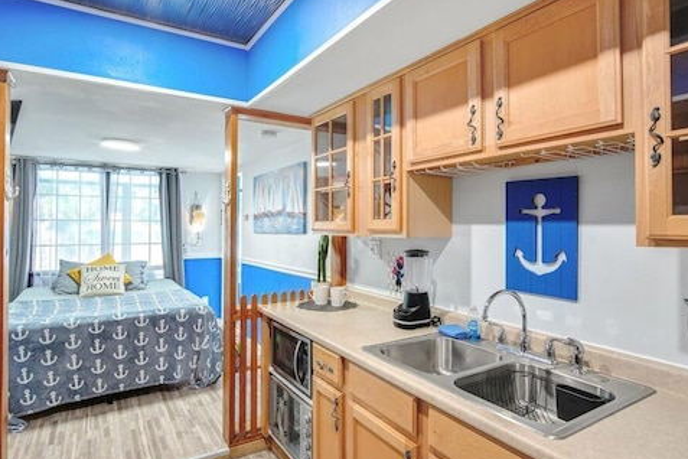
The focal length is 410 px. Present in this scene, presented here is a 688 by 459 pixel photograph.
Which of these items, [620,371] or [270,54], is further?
[270,54]

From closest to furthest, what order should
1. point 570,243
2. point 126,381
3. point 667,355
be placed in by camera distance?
1. point 667,355
2. point 570,243
3. point 126,381

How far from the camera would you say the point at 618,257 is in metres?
1.46

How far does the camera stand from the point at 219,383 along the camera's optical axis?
3.80 meters

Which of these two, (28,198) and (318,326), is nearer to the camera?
(318,326)

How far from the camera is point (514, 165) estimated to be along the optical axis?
5.84 ft

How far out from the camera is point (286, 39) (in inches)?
83.7

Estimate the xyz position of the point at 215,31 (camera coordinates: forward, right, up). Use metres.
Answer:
(2.42, -0.76, 1.18)

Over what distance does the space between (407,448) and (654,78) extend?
1365 mm

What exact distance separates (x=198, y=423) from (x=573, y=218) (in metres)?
2.80

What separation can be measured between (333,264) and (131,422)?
1.87 m

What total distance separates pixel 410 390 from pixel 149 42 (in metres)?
2.24

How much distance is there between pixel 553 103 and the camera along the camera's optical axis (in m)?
1.34

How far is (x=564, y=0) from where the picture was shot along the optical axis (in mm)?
1306

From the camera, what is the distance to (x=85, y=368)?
3.23m

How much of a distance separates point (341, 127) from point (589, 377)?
1.80 meters

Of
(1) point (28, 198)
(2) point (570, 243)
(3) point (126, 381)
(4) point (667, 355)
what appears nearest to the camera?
(4) point (667, 355)

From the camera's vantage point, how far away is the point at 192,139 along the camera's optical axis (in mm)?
3728

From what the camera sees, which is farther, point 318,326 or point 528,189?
point 318,326

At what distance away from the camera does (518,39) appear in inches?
57.0

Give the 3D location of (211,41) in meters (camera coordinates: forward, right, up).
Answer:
(2.48, -0.80, 1.14)

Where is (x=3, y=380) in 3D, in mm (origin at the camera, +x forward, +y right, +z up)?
(2078, -1696, -749)

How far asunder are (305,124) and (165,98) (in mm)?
901
